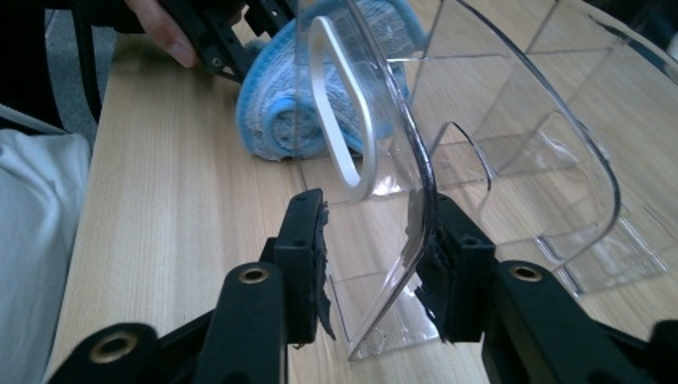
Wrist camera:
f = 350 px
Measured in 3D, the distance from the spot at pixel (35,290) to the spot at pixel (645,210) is 17.1 inches.
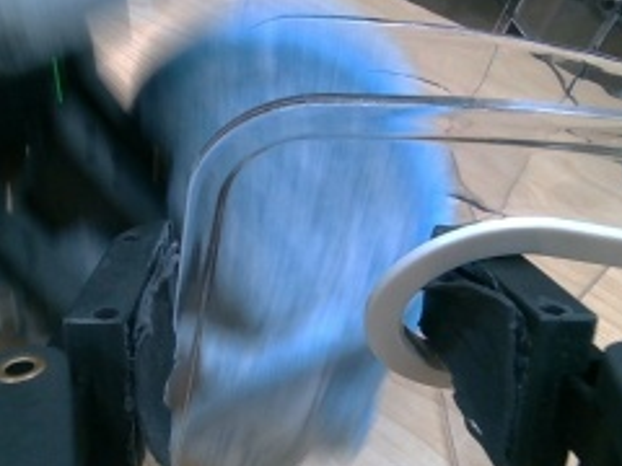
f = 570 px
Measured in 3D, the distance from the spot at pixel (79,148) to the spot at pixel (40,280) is 1.5 inches.
